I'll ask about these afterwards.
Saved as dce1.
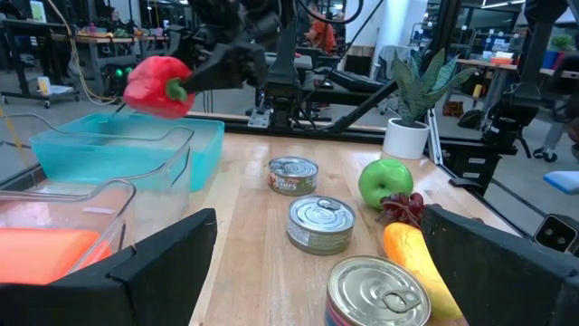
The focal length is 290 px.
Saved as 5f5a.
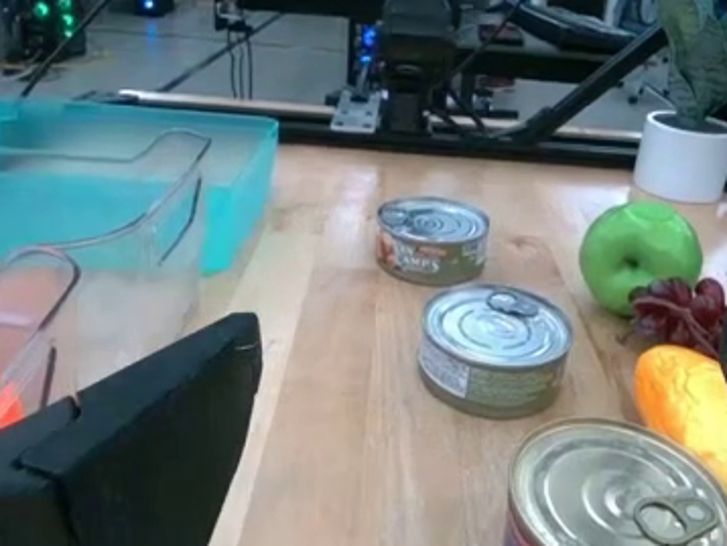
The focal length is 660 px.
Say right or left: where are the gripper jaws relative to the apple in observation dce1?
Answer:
Left
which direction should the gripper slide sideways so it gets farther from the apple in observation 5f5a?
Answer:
Left
